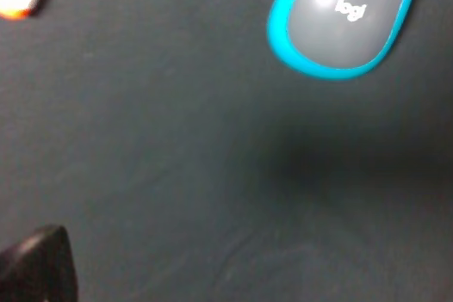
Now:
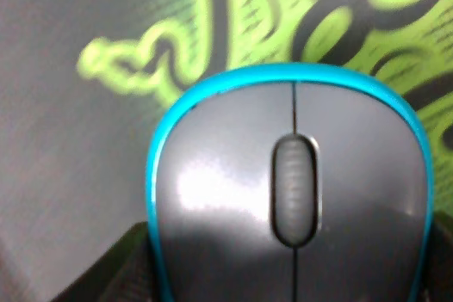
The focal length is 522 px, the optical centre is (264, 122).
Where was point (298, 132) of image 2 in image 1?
out of view
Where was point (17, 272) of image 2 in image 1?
out of view
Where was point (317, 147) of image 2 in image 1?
out of view
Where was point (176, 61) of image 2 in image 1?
out of view
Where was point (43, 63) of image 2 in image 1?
out of view
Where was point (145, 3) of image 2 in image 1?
out of view
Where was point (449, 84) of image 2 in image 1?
out of view
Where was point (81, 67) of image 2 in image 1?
out of view
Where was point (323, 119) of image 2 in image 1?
out of view
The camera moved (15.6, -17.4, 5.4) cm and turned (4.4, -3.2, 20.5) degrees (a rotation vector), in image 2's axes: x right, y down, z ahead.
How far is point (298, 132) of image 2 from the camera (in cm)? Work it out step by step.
Same point in image 1: out of view, so can't triangulate
Depth by eye ≈ 10.1 cm
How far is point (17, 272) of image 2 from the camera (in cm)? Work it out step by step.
Same point in image 1: out of view, so can't triangulate
Depth by eye ≈ 18.3 cm
